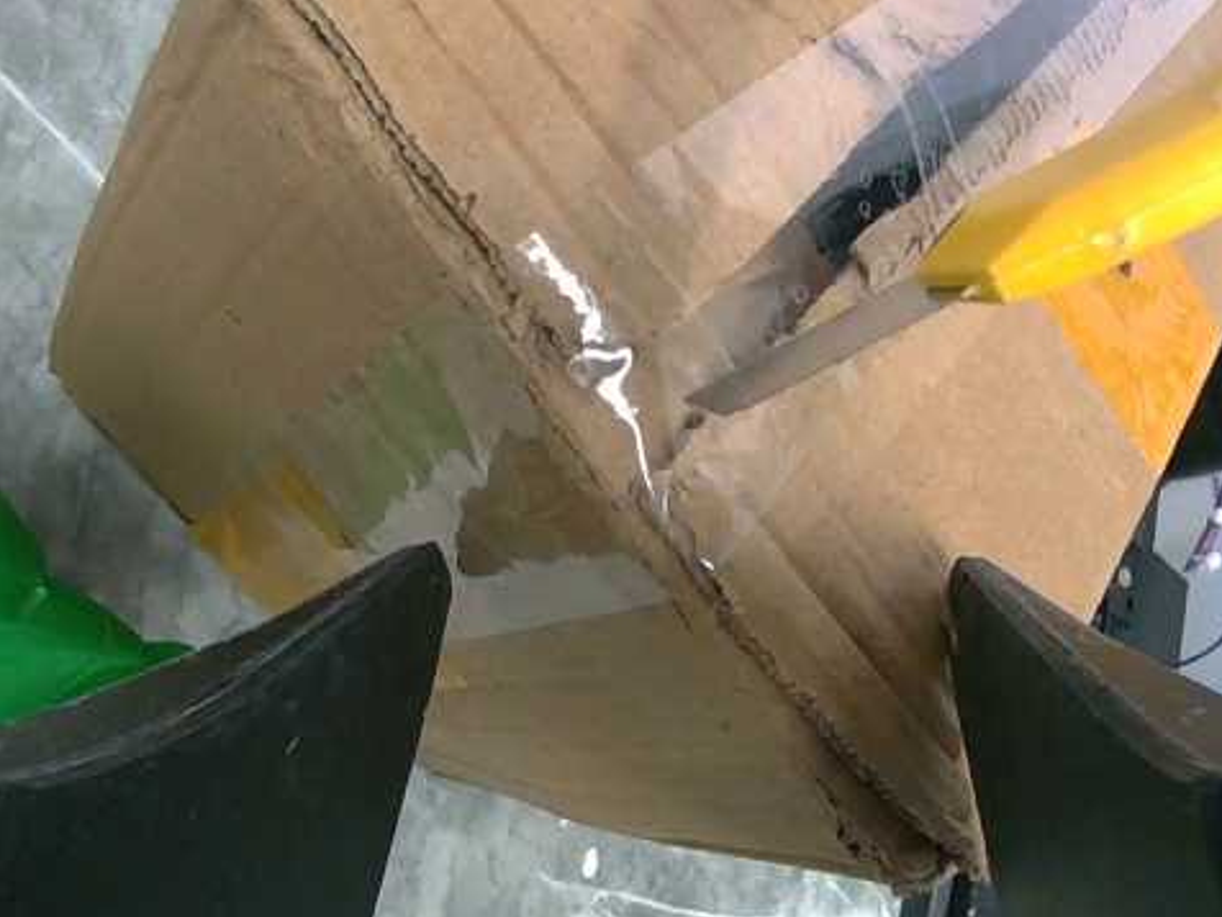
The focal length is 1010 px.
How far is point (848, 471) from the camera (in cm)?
14.0
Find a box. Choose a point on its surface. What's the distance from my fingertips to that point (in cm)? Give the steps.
Where the fingertips would meet: at (690, 575), depth ≈ 14.9 cm
Box: at (519, 127), depth ≈ 11.5 cm
Ahead = object depth - fingertip depth = 11.5 - 14.9 = -3.4 cm
Right of the fingertips ≈ -1.8 cm
Down from the fingertips ≈ -5.5 cm
Straight-line distance = sqrt(ahead^2 + right^2 + down^2) = sqrt((-3.4)^2 + (-1.8)^2 + (-5.5)^2) = 6.7 cm
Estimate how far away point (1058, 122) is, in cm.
18.8
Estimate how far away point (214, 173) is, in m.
0.130
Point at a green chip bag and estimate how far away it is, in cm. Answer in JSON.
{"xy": [11, 643], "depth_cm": 17.6}
